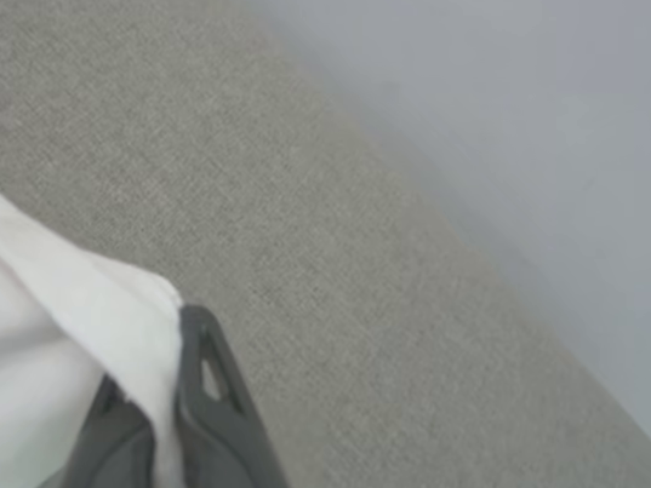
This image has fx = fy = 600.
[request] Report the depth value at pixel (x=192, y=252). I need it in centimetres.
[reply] Pixel (x=192, y=252) sits about 22.8 cm away.
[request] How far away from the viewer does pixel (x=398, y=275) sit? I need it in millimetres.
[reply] Maybe 298 mm.
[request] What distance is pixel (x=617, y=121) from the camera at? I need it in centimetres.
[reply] 45.0 cm.
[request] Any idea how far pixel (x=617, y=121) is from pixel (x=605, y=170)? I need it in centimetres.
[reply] My estimate is 3.7 cm.
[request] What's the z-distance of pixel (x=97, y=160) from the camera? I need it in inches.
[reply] 8.7 in from the camera.
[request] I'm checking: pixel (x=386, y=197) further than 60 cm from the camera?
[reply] No.
